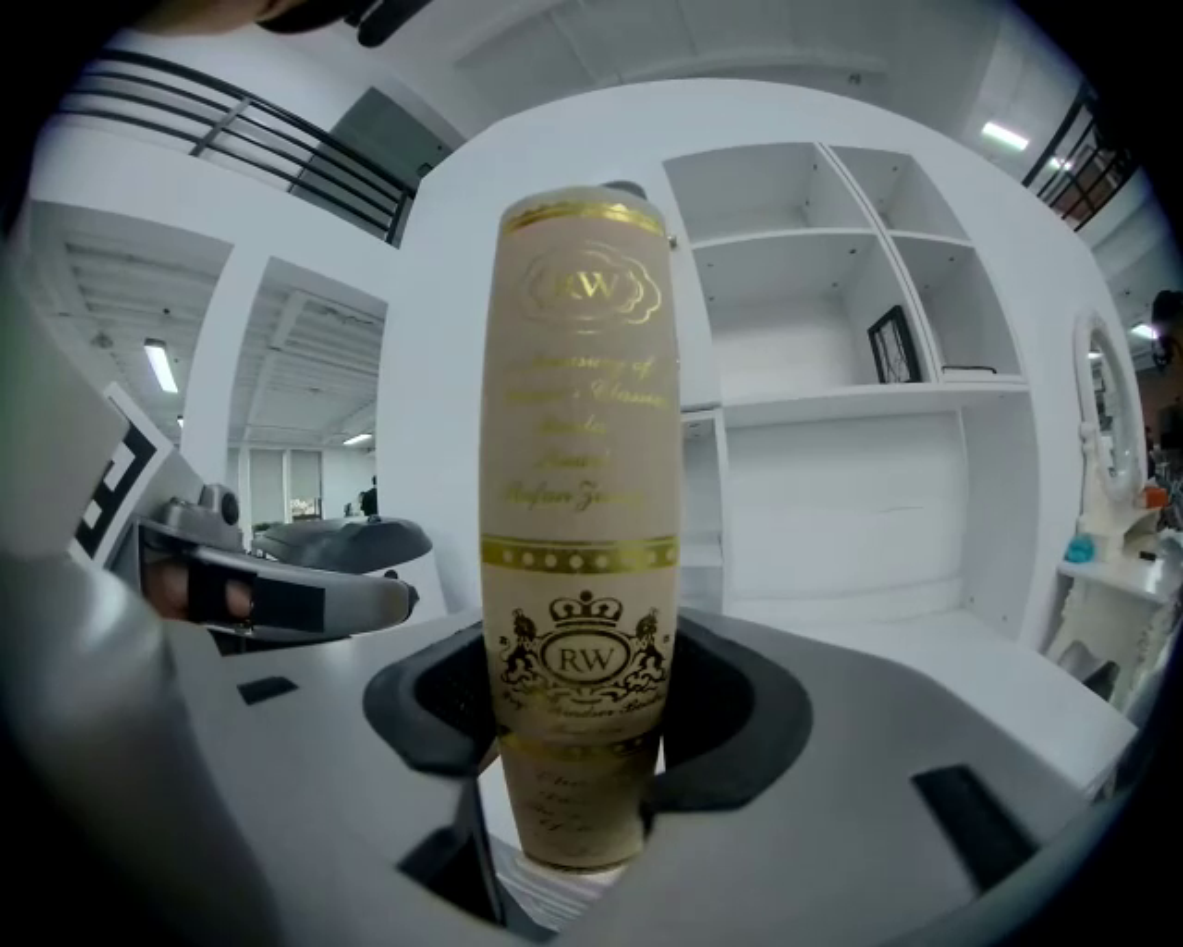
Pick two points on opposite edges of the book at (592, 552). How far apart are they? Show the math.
True size ~ 4.9 cm
Endpoints: (479, 552), (679, 552)
Size in pixels = 679 - 479 = 200 px
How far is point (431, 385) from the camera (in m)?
1.097
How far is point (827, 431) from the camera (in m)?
0.535
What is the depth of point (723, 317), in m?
0.633
